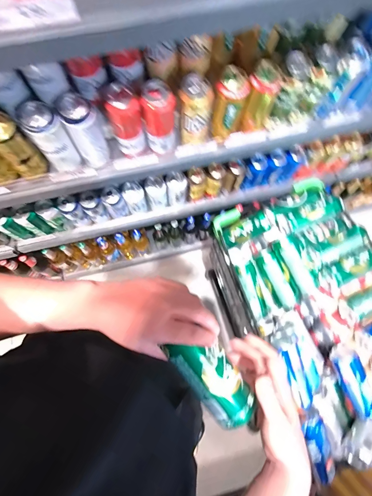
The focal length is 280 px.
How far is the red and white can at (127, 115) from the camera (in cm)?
60.9
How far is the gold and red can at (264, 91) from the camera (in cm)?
62.4
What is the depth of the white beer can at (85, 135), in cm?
60.6
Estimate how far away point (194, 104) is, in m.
0.578
